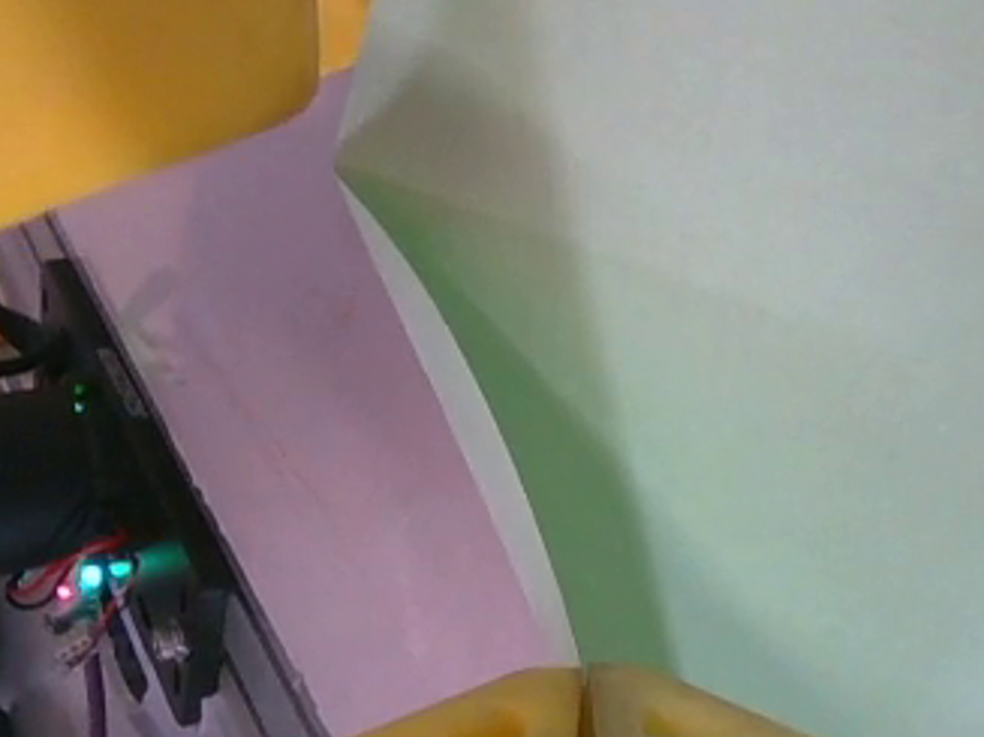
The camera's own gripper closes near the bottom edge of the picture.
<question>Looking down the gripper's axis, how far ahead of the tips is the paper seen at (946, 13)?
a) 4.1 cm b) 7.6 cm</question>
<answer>a) 4.1 cm</answer>
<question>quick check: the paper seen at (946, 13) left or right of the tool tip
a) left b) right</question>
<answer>b) right</answer>
